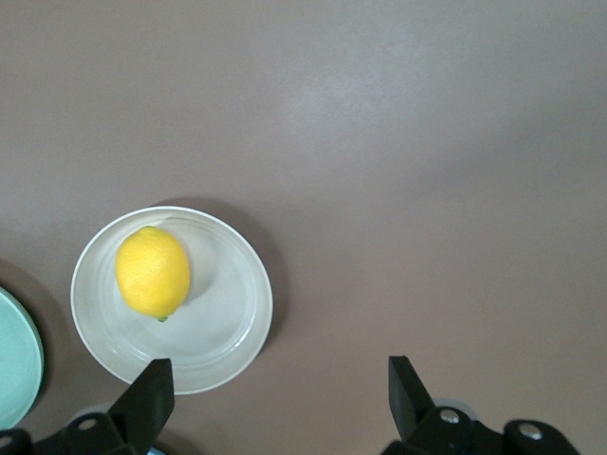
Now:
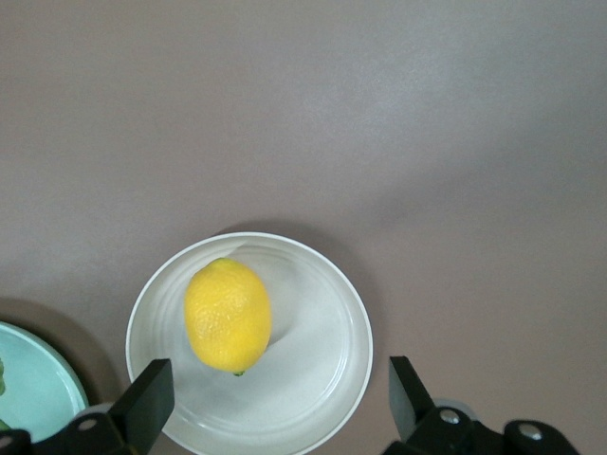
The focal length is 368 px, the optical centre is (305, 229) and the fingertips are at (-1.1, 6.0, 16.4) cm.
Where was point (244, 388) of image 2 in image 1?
[170, 333]
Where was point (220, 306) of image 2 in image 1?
[141, 263]
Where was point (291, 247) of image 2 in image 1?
[210, 222]
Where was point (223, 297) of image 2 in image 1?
[143, 256]
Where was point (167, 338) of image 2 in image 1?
[108, 290]
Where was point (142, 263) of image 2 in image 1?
[88, 227]
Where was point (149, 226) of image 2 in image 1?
[93, 197]
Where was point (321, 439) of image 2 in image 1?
[229, 375]
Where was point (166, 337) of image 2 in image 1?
[107, 290]
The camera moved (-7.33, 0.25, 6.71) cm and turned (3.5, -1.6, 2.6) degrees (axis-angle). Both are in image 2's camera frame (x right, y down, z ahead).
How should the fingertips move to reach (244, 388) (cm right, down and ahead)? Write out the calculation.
Match in image 1: (170, 333)
Lens distortion: small
Corrected for the turn = (170, 333) rotated by (-3.5, 1.6, -2.6) degrees = (184, 362)
Disparity in x = 184 − 244 = -60 px
Pixels from centre = 184 − 305 = -121 px
Depth = (focal length × move right − pixels from centre × move ahead) / disparity = (368 × (-7.33) − (-121) × 6.71) / (-60) = (-2697.44 − (-811.91)) / (-60) = -1885.53 / (-60) = 31.4 cm
Right of the camera = (x − centre x) × depth / focal length = (244 − 305) × 31.4 / 368 = -5.2 cm
Down from the camera = (y − centre y) × depth / focal length = (388 − 229) × 31.4 / 368 = 13.6 cm
Offset = (right, down, depth) − fingertips = (-5.2, 13.6, 31.4) − (-1.1, 6.0, 16.4) = (-4.1, 7.6, 15.0) cm
Would the fingertips close on that exact spot? no
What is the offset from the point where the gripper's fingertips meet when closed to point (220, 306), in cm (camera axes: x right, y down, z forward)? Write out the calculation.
Match in image 1: (141, 263)
Lens distortion: small
Corrected for the turn = (141, 263) rotated by (-3.5, 1.6, -2.6) degrees = (154, 292)
Disparity in x = 154 − 220 = -66 px
Pixels from centre = 154 − 305 = -151 px
Depth = (focal length × move right − pixels from centre × move ahead) / disparity = (368 × (-7.33) − (-151) × 6.71) / (-66) = (-2697.44 − (-1013.21)) / (-66) = -1684.23 / (-66) = 25.5 cm
Right of the camera = (x − centre x) × depth / focal length = (220 − 305) × 25.5 / 368 = -5.9 cm
Down from the camera = (y − centre y) × depth / focal length = (306 − 229) × 25.5 / 368 = 5.3 cm
Offset = (right, down, depth) − fingertips = (-5.9, 5.3, 25.5) − (-1.1, 6.0, 16.4) = (-4.8, -0.7, 9.1) cm
Would the fingertips close on that exact spot? no
